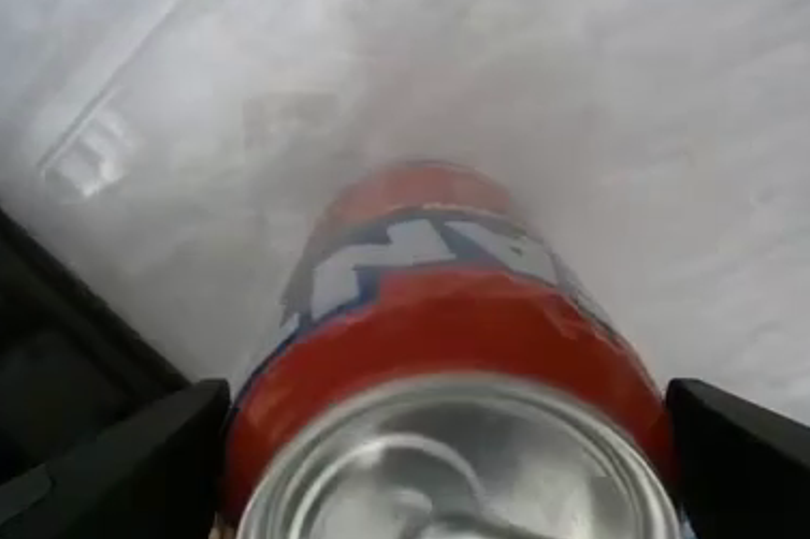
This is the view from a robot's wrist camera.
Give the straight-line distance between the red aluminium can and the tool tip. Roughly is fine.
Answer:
3 centimeters
